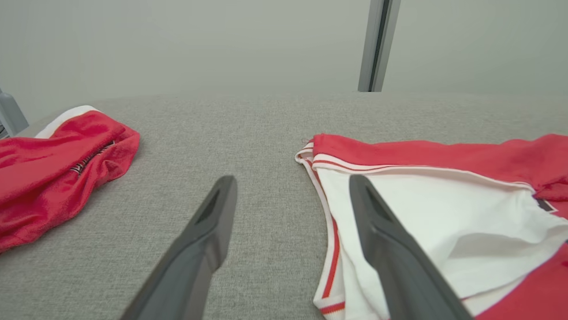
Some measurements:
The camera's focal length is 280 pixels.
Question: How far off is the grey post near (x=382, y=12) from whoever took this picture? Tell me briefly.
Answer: Depth: 64.8 centimeters.

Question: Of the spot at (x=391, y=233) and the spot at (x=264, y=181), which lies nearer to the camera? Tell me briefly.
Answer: Closer: the spot at (x=391, y=233)

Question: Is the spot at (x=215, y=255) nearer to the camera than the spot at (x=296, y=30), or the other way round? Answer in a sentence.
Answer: The spot at (x=215, y=255) sits closer.

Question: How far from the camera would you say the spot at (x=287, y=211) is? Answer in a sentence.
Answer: It's about 21.6 centimeters away.

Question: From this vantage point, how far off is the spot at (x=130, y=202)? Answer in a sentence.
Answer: The camera is 23.1 centimeters from the spot at (x=130, y=202).

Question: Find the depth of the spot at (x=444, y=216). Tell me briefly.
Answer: Somewhere near 19.8 centimeters.

